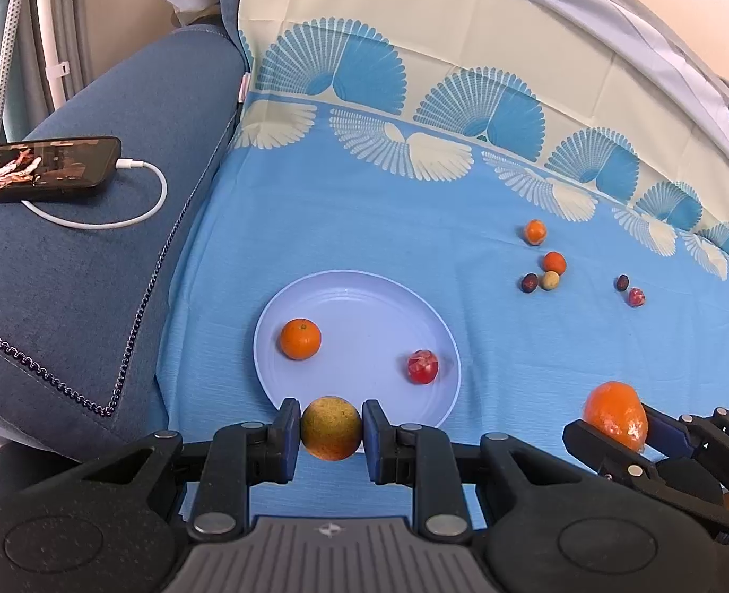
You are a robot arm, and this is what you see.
whats closer to the camera pixel [637, 456] or pixel [357, 469]
=> Pixel [637, 456].
depth from camera for pixel [184, 241]
=> 0.405 m.
Is pixel [49, 162] farther from the camera than pixel [368, 140], or is it the other way around?
=> Pixel [368, 140].
What's the camera depth reading for pixel [364, 485]?
=> 0.303 m.
